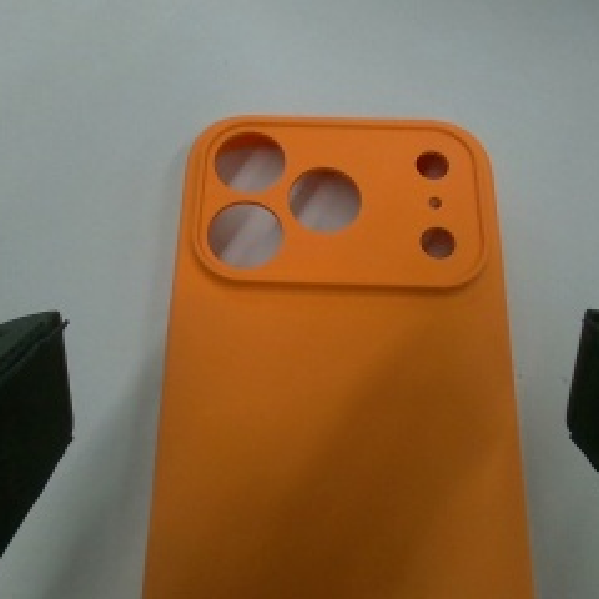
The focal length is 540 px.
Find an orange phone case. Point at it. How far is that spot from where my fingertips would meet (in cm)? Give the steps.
Where the fingertips would meet: pixel (308, 335), depth ≈ 11.4 cm
Orange phone case: pixel (338, 492), depth ≈ 10.9 cm
Forward = object depth - fingertip depth = 10.9 - 11.4 = -0.5 cm
Right of the fingertips ≈ 0.6 cm
Down from the fingertips ≈ 3.1 cm
Total distance = √(forward² + right² + down²) = √((-0.5)² + 0.6² + 3.1²) = 3.2 cm
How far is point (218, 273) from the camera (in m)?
0.121
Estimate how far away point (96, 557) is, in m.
0.117
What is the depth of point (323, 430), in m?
0.112
